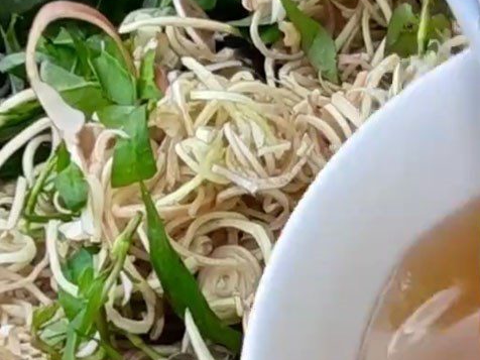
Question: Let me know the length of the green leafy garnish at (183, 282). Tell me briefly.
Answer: Probably 4.4 cm.

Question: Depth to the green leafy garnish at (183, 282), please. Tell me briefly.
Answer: Its depth is about 42.1 cm.

